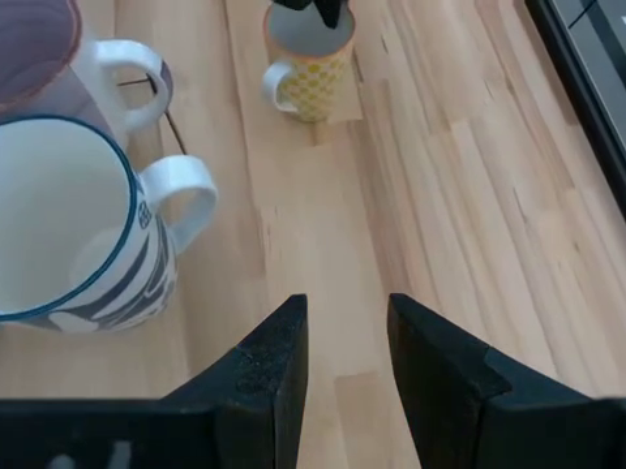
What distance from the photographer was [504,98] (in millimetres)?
505

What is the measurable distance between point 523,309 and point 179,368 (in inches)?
13.19

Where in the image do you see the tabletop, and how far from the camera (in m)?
(472, 196), 0.458 m

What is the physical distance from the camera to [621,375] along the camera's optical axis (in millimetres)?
401

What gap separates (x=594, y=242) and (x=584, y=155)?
0.351ft

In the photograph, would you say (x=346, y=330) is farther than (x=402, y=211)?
No

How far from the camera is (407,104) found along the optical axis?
0.50m

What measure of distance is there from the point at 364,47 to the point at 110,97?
14.78 inches

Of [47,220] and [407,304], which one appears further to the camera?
[47,220]

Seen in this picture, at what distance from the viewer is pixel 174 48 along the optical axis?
508mm

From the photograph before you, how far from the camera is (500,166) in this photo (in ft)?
1.55

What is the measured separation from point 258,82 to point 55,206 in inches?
14.45

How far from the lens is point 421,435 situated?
0.08 meters

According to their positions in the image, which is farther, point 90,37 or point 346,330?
point 346,330

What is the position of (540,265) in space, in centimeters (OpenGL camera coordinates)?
(23.5, -3.2, -43.5)

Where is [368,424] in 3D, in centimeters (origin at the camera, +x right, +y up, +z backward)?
(4.9, -16.9, -37.5)

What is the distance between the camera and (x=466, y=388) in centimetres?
6.4

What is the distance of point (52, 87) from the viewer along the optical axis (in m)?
0.19
